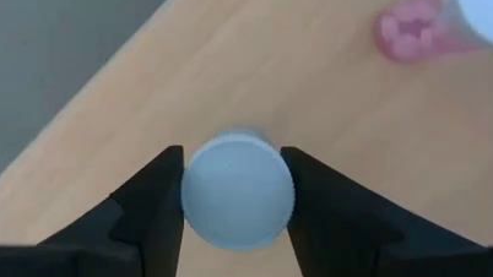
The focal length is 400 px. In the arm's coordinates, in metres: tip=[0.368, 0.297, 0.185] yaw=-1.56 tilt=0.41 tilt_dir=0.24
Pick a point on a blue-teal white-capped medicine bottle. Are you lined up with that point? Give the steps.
Blue-teal white-capped medicine bottle: pixel (236, 190)
Where the gripper would land: (233, 170)
Offset right in the image ~ 0.001 m
Offset up in the image ~ -0.001 m
Image right, in the arm's axes = (cos(yaw), sin(yaw)) = (cos(-1.56), sin(-1.56)) = (0.011, -1.000)
Image up, in the arm's axes = (-sin(yaw), cos(yaw)) = (1.000, 0.011)
Move = offset right * image right + offset up * image up = 0.001 * (0.011, -1.000) + (-0.001) * (1.000, 0.011) = (-0.001, -0.001) m
Target = tip + move = (0.368, 0.297) + (-0.001, -0.001) = (0.367, 0.296) m
Length of the move = sqrt((-0.001)**2 + (-0.001)**2) = 0.001 m
Lined up (within 0.02 m)? 0.001 < 0.02, so yes
